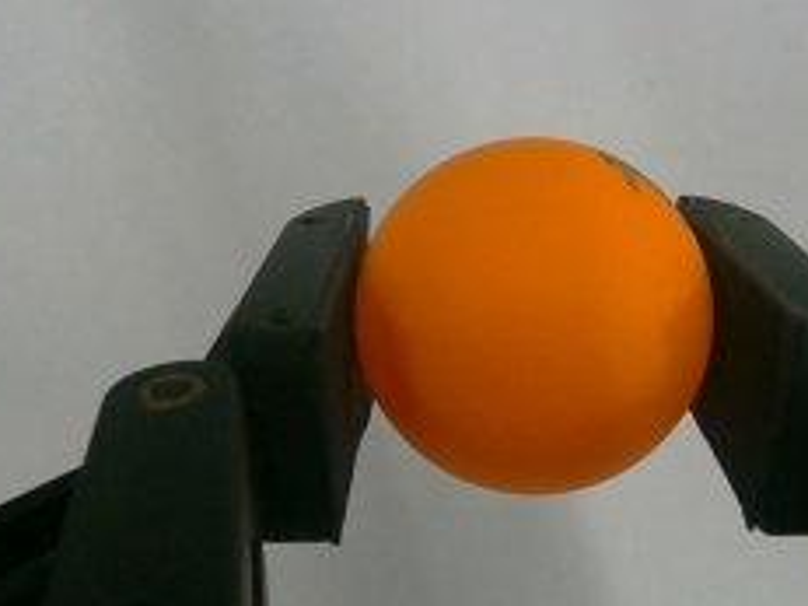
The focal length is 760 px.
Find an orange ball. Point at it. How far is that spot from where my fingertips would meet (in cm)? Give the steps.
Where the fingertips would meet: at (527, 320), depth ≈ 11.2 cm
Orange ball: at (536, 306), depth ≈ 8.4 cm
Forward = object depth - fingertip depth = 8.4 - 11.2 = -2.8 cm
Right of the fingertips ≈ -0.1 cm
Down from the fingertips ≈ -0.3 cm
Distance = √(forward² + right² + down²) = √((-2.8)² + (-0.1)² + (-0.3)²) = 2.8 cm
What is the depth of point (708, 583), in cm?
21.2
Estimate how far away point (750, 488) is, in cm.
8.5
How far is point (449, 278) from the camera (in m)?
0.086
